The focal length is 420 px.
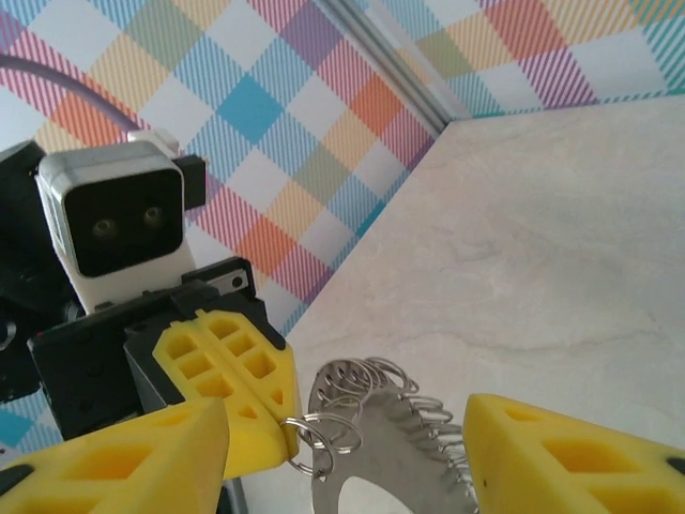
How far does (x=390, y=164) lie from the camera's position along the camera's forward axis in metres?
0.861

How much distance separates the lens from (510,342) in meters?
0.422

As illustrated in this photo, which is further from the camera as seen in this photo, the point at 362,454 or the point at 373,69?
the point at 373,69

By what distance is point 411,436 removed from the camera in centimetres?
16.5

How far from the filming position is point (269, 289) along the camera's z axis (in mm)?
819

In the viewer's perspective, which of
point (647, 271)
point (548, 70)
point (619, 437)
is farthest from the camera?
point (548, 70)

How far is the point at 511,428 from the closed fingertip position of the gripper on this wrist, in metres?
0.036

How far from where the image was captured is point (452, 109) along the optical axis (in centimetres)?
82.0

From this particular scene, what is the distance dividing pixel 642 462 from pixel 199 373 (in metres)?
0.132

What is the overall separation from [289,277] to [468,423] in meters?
0.751

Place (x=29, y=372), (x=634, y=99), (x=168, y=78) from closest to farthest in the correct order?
(x=29, y=372), (x=634, y=99), (x=168, y=78)

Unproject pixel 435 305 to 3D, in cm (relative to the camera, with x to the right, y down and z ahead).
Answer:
(12.5, 6.0, 53.7)

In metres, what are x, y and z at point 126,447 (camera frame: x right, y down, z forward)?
(-0.036, 0.032, 0.071)

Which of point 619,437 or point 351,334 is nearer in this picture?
point 619,437

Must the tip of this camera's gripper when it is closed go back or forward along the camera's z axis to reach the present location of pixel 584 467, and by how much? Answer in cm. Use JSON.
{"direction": "back", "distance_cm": 2.2}

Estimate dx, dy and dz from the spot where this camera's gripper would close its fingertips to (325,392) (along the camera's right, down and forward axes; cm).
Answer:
(-0.6, 1.7, 7.1)

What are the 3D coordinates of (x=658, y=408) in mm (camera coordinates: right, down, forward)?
(230, 107, 298)

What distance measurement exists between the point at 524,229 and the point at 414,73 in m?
0.445

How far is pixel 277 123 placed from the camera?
0.758 metres

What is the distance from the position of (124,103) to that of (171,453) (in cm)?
72.8

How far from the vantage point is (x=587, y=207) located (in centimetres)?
45.2

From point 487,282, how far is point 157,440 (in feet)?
1.545

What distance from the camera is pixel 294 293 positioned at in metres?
0.843

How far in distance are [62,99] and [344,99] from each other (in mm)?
463

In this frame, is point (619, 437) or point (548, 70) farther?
point (548, 70)

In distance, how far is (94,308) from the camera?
179 mm

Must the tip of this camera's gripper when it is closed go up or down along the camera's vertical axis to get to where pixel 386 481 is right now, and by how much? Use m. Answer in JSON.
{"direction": "down", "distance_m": 0.051}
